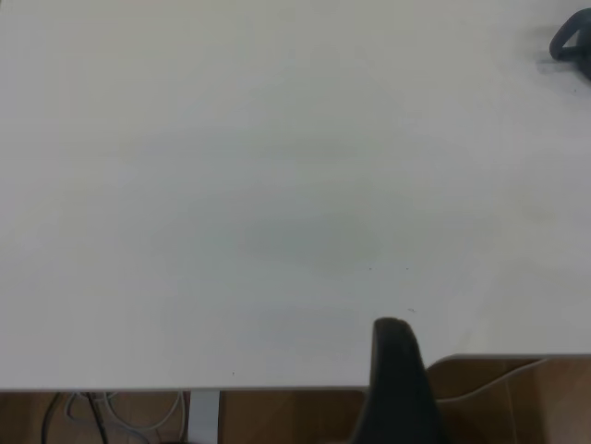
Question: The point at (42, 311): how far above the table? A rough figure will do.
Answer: about 0 inches

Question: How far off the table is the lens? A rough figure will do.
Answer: about 18 inches

